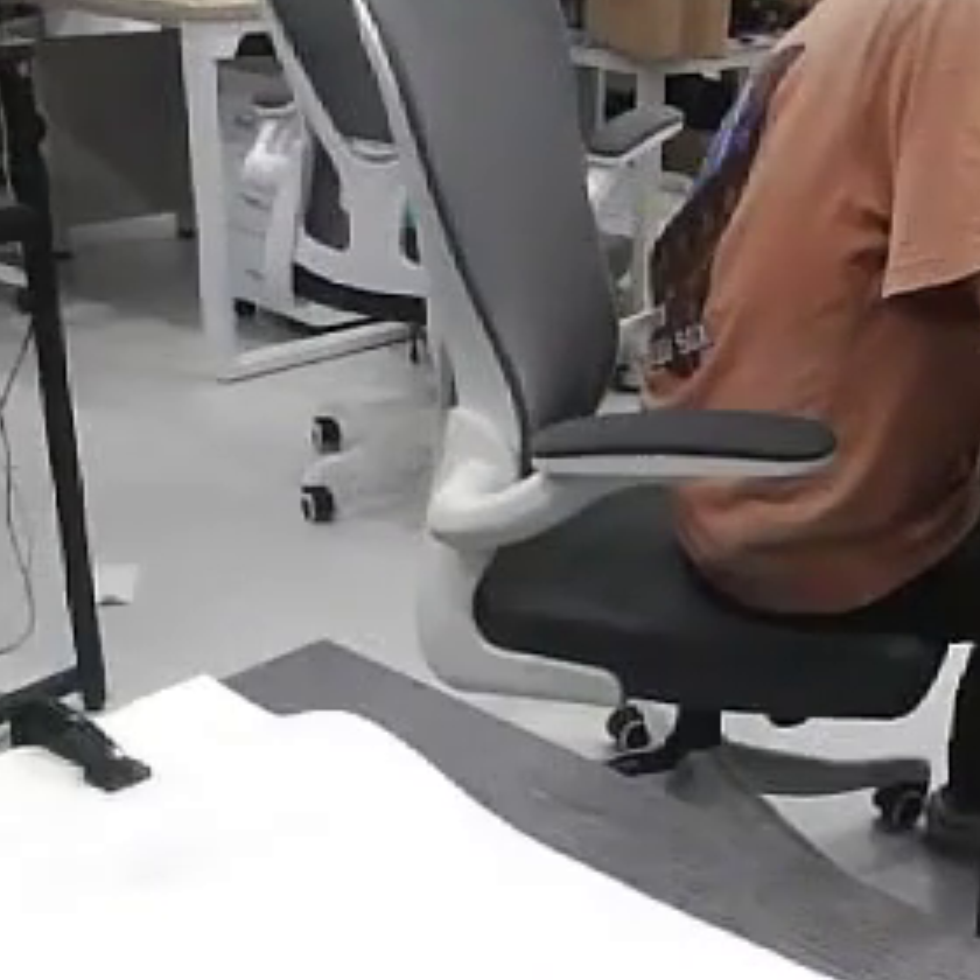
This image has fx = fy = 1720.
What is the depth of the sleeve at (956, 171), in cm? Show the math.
True size: about 20.6 cm
Edge pixels: (924, 1), (976, 276)
Size in pixels = sqrt((976 - 924)^2 + (276 - 1)^2) = 280 px
Distance from the camera = focal length * true size / size in pixels = 1720 * 20.6 / 280 = 126.5 cm
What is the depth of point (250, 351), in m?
3.467
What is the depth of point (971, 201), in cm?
127.4
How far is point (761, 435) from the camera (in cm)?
136.6
